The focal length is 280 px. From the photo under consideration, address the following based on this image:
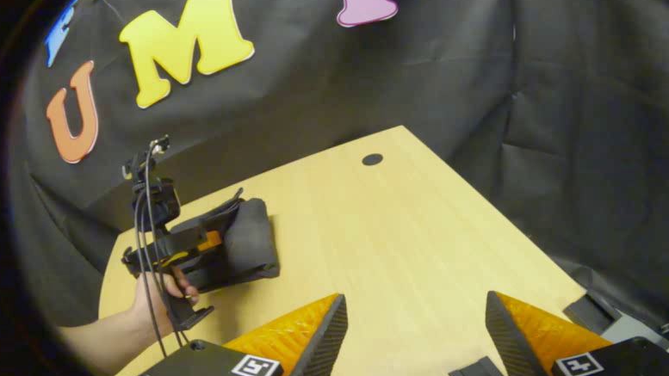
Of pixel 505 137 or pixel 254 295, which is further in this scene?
pixel 505 137

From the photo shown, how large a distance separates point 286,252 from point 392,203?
238 millimetres

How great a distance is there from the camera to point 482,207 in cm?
43.2

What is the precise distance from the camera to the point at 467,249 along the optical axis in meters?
0.376

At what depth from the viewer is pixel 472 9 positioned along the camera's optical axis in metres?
0.556

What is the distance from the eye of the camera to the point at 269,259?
48.5 cm

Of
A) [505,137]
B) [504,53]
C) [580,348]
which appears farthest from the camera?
[505,137]

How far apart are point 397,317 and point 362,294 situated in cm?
7.0

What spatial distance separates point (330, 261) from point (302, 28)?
606mm

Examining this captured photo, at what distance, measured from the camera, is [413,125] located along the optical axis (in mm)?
809

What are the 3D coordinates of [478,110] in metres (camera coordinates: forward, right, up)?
(0.748, 0.438, 0.283)

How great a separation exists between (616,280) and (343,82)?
4.102 ft

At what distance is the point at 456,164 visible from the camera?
0.879 meters

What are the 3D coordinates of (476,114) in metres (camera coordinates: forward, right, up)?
(0.757, 0.436, 0.269)

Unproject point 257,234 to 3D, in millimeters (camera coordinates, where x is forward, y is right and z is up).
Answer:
(518, -153, -99)

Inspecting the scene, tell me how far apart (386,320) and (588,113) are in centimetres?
76.9

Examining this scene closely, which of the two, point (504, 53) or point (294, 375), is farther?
point (504, 53)

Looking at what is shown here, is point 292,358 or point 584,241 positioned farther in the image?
point 584,241

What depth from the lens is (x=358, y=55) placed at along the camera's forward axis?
0.657m

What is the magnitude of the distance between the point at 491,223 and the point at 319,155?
549 millimetres

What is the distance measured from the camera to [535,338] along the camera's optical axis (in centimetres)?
7.4

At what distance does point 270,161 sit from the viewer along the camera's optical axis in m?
0.822

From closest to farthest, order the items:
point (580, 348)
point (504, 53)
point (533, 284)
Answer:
point (580, 348)
point (533, 284)
point (504, 53)
